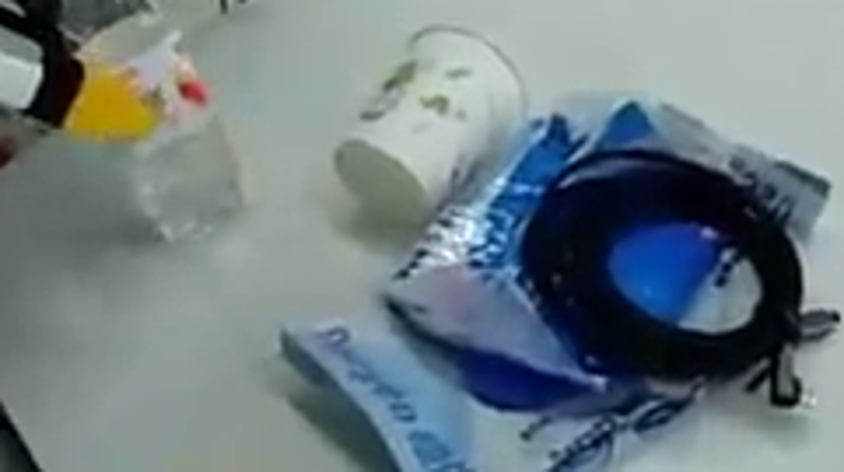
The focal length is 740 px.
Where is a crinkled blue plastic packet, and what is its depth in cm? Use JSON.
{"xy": [492, 421], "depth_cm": 25.4}
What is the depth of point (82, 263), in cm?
36.6
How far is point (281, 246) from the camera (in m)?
0.354
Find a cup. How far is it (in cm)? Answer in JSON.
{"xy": [446, 110], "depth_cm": 33.3}
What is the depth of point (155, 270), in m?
0.352
